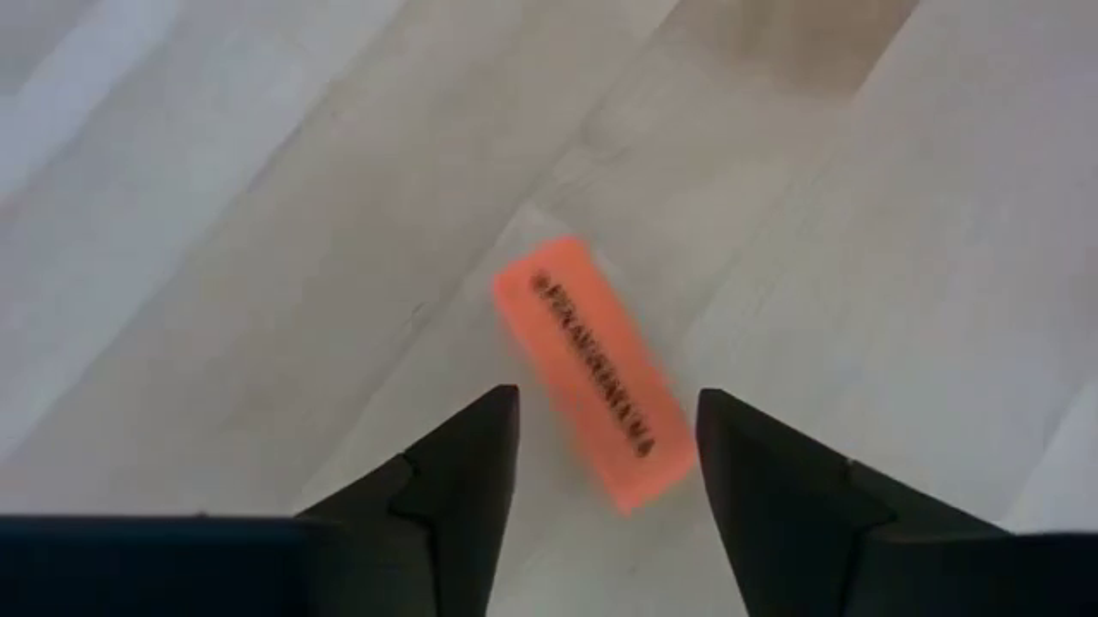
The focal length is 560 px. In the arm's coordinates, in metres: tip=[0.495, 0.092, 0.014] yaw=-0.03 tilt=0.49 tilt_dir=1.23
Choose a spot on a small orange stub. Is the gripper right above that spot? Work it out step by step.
Small orange stub: at (591, 371)
Where the gripper would land: (599, 410)
Offset right in the image ≈ -0.001 m
Offset up in the image ≈ 0.008 m
Image right, in the arm's axes = (cos(yaw), sin(yaw)) = (cos(-0.03), sin(-0.03)) = (1.000, -0.030)
Image up, in the arm's axes = (-sin(yaw), cos(yaw)) = (0.030, 1.000)
Move = offset right * image right + offset up * image up = -0.001 * (1.000, -0.030) + 0.008 * (0.030, 1.000) = (-0.001, 0.008) m
Target = tip + move = (0.495, 0.092) + (-0.001, 0.008) = (0.494, 0.100) m
Distance to move = sqrt((-0.001)^2 + 0.008^2) = 0.008 m
Lined up (within 0.02 m)? 0.008 < 0.02, so yes
